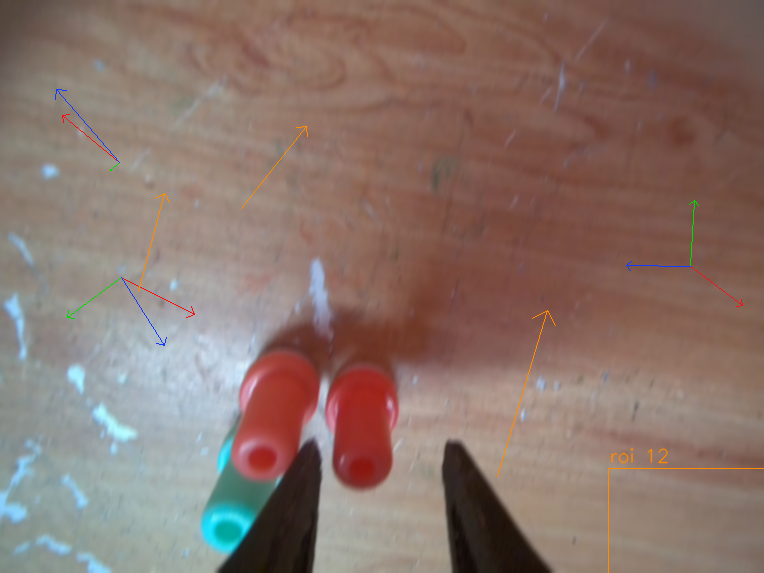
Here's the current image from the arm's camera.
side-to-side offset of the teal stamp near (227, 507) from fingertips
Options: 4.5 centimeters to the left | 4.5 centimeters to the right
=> 4.5 centimeters to the left
